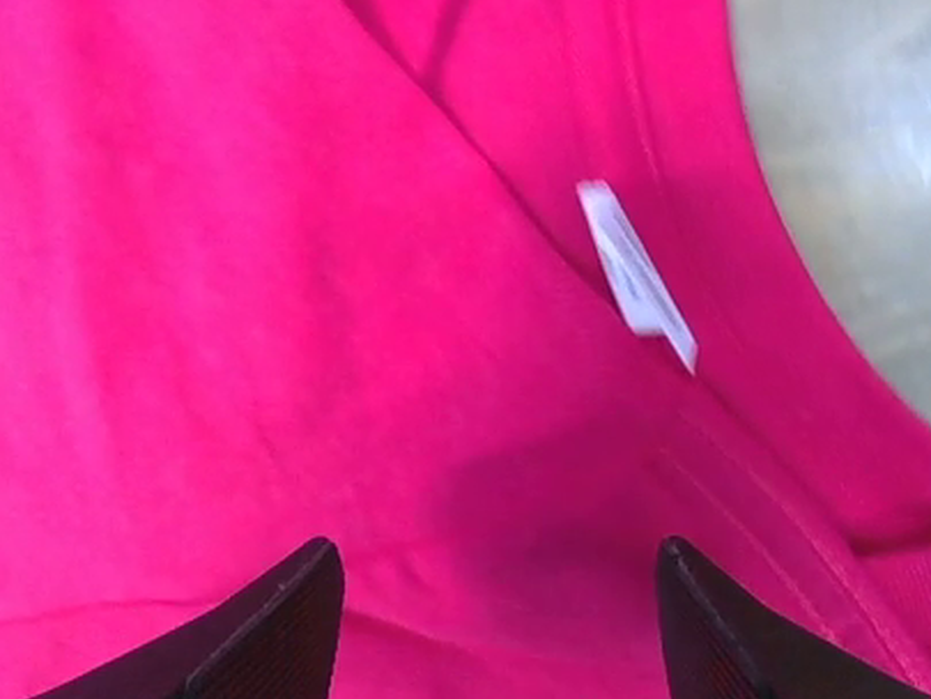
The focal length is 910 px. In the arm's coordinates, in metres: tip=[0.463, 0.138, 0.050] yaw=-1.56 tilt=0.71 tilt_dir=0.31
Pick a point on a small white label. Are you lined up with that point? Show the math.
Small white label: at (640, 288)
Spot straight below the gripper: (538, 510)
Gap right in the image ≈ 0.020 m
Gap up in the image ≈ 0.043 m
Image right, in the arm's axes = (cos(yaw), sin(yaw)) = (cos(-1.56), sin(-1.56)) = (0.011, -1.000)
Image up, in the arm's axes = (-sin(yaw), cos(yaw)) = (1.000, 0.011)
Move = gap right × image right + gap up × image up = 0.020 × (0.011, -1.000) + 0.043 × (1.000, 0.011) = (0.043, -0.020) m
Goal = tip + move = (0.463, 0.138) + (0.043, -0.020) = (0.506, 0.118) m
Distance to move = √(0.043² + (-0.020)²) = 0.047 m
Lined up (within 0.02 m)? 0.047 ≥ 0.02, so no
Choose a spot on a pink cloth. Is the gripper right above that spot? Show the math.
Pink cloth: at (194, 265)
Spot straight below the gripper: (538, 510)
Gap right in the image ≈ -0.070 m
Gap up in the image ≈ 0.048 m
Image right, in the arm's axes = (cos(yaw), sin(yaw)) = (cos(-1.56), sin(-1.56)) = (0.011, -1.000)
Image up, in the arm's axes = (-sin(yaw), cos(yaw)) = (1.000, 0.011)
Move = gap right × image right + gap up × image up = -0.070 × (0.011, -1.000) + 0.048 × (1.000, 0.011) = (0.047, 0.071) m
Goal = tip + move = (0.463, 0.138) + (0.047, 0.071) = (0.510, 0.209) m
Distance to move = √(0.047² + 0.071²) = 0.085 m
Lined up (within 0.02 m)? 0.085 ≥ 0.02, so no
